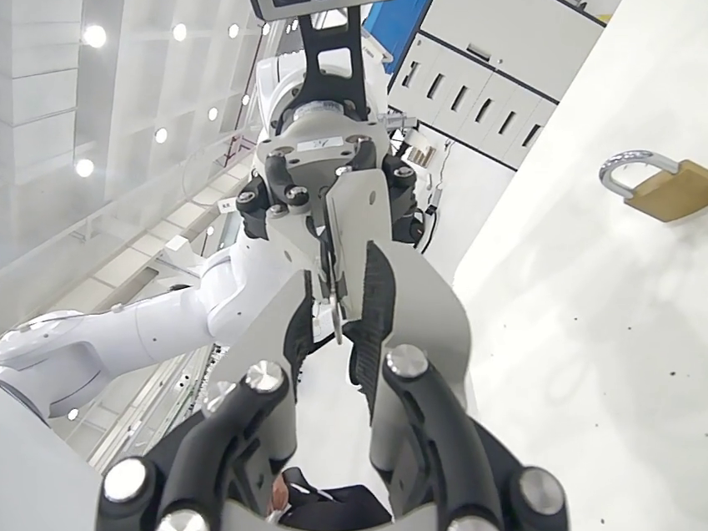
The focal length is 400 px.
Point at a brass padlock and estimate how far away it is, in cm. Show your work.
Location: (684, 189)
Endpoints: (610, 158), (706, 206)
Apparent size = sqrt((706 - 610)^2 + (206 - 158)^2) = 107 px
Actual size ≈ 6.3 cm
Distance from the camera = focal length * actual size / apparent size = 400 * 6.3 / 107 = 23.6 cm
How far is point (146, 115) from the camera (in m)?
4.951
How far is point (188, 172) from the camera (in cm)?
633.5
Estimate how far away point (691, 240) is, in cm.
23.0
